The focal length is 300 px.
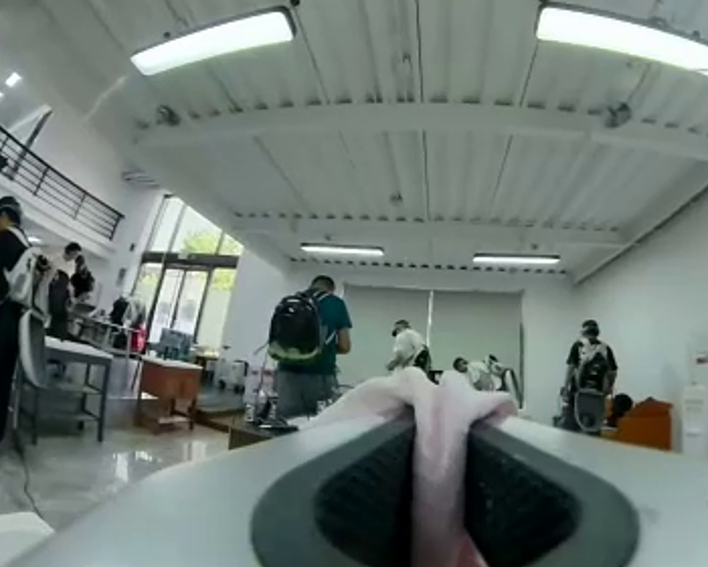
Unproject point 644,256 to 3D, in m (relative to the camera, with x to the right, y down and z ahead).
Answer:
(3.700, -0.293, 2.819)

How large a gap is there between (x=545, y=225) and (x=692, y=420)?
2851mm

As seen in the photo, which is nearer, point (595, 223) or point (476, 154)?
point (476, 154)

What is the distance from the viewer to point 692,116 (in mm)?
1221

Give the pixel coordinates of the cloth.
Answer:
(441, 501)

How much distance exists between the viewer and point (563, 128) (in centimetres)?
168.1

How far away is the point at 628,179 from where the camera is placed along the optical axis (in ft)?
7.084

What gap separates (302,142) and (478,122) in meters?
1.640

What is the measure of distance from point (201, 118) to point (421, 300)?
375.5 centimetres

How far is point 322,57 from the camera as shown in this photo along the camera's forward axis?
1811mm

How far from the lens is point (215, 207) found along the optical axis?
162.98 inches

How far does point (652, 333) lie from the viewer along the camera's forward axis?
102.62 inches

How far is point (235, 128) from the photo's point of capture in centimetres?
241.0

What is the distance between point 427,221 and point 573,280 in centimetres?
284.8

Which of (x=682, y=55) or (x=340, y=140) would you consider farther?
(x=340, y=140)

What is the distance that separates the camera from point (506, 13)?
1.190 metres

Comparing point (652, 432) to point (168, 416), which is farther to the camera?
point (168, 416)

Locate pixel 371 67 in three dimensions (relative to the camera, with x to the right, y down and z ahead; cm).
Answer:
(5.2, -146.3, 182.0)
